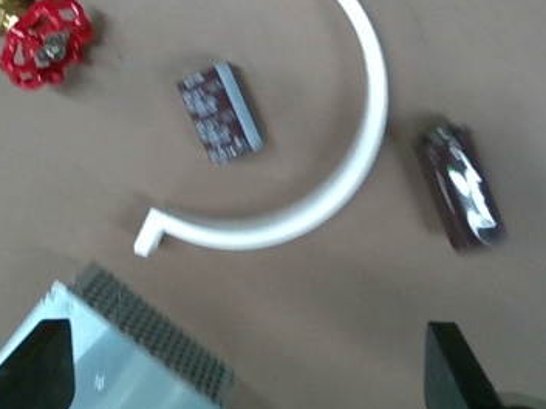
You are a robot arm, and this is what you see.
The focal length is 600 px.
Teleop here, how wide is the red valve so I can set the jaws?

4.9 cm.

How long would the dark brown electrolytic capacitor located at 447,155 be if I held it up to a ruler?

6.7 cm.

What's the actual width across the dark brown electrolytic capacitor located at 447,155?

2.7 cm.

